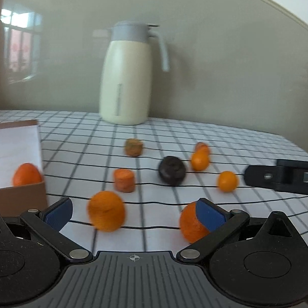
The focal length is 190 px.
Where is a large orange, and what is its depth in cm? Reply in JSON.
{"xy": [106, 214], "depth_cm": 15.7}
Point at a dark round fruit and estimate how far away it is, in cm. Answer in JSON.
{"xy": [171, 170], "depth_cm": 25.0}
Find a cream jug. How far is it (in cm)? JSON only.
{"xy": [126, 80], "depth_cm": 42.8}
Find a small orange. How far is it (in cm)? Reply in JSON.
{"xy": [227, 181], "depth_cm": 24.1}
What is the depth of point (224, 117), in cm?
61.1
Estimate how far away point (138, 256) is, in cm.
6.0
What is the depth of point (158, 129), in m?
0.48
